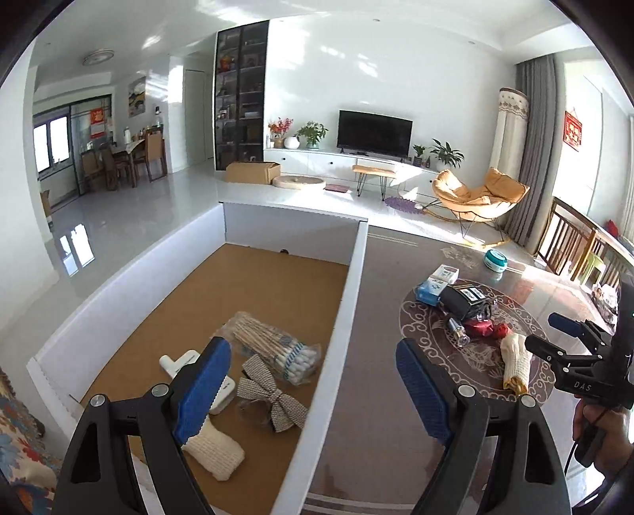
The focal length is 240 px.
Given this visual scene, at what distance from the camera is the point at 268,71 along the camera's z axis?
2.328 meters

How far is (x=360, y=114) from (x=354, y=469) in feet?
10.276

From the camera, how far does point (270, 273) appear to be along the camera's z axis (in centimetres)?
44.3

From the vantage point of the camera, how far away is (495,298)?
1.375 ft

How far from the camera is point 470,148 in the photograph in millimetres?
2201

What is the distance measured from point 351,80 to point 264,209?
2.917 metres

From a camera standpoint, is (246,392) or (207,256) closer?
(246,392)

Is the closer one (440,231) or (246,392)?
(246,392)

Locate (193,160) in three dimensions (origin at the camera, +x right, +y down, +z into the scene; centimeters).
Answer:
(-227.0, -221.8, 397.5)

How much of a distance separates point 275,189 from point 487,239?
89.90 inches

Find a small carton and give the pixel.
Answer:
(446, 273)

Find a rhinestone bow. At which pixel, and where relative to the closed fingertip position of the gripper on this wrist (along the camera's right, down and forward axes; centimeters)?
(274, 392), offset (-3.5, 7.9, 8.2)

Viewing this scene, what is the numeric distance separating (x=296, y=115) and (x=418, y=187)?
1.778 m

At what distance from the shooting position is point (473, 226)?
208.6 cm

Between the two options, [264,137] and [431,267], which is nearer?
[431,267]

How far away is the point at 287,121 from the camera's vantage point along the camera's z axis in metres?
2.713

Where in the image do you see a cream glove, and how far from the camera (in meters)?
(214, 452), 0.176 meters

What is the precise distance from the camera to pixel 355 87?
2.290 meters

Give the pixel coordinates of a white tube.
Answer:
(178,363)

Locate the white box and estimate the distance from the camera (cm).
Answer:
(349, 317), 22.5 cm

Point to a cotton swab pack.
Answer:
[274, 349]

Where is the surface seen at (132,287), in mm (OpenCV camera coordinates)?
(-261, 19, 289)

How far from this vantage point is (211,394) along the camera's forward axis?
86 mm
